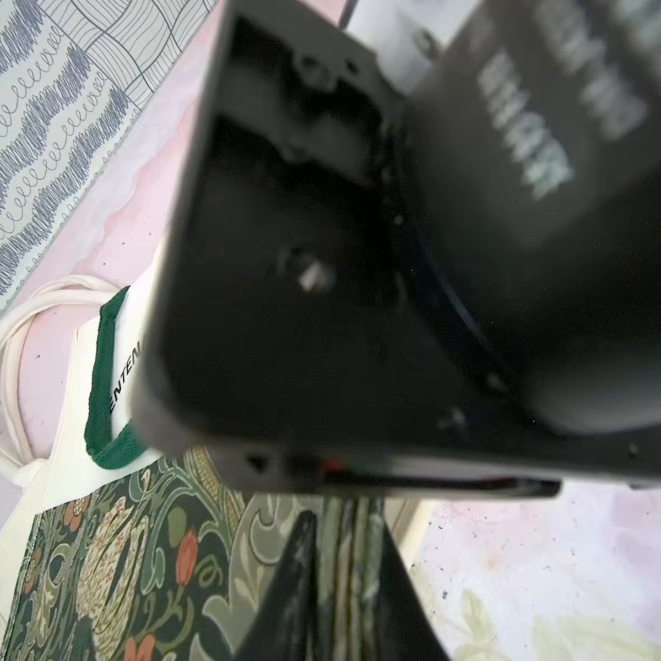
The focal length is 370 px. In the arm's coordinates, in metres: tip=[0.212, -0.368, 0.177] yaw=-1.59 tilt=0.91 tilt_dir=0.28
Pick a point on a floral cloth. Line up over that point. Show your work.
Floral cloth: at (117, 573)
Going straight down, the gripper lands at: (431, 501)
Error right in the image ≈ -0.180 m
Error up in the image ≈ -0.035 m
Image right, in the arm's axes = (cos(yaw), sin(yaw)) = (cos(-1.59), sin(-1.59)) = (-0.019, -1.000)
Image up, in the arm's axes = (-sin(yaw), cos(yaw)) = (1.000, -0.019)
Move = error right * image right + error up * image up = -0.180 * (-0.019, -1.000) + (-0.035) * (1.000, -0.019) = (-0.032, 0.181) m
Target = tip + move = (0.212, -0.368) + (-0.032, 0.181) = (0.180, -0.187) m
Distance to move = sqrt((-0.032)^2 + 0.181^2) = 0.184 m
Lined up before moving (within 0.02 m)? 0.184 >= 0.02, so no
